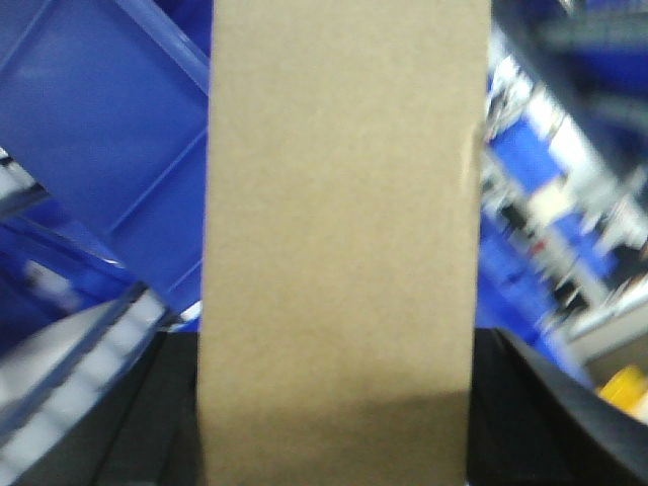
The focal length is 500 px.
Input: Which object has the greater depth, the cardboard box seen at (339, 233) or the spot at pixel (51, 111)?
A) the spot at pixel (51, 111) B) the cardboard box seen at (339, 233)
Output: A)
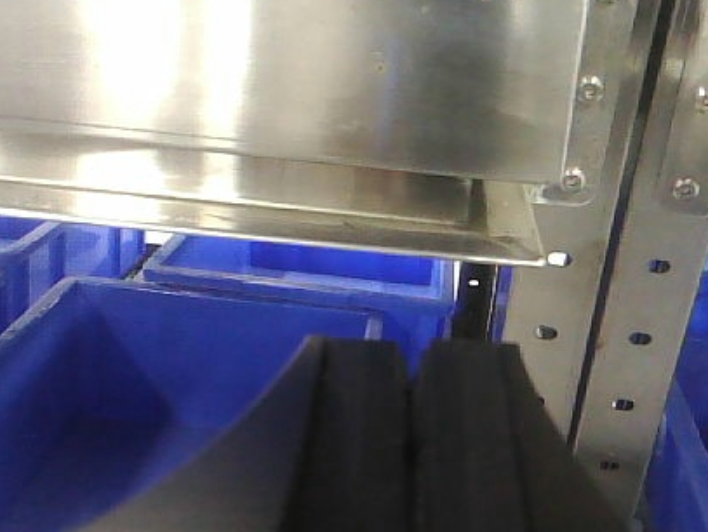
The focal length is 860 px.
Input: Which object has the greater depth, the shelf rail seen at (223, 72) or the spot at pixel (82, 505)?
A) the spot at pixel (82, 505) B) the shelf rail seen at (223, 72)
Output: A)
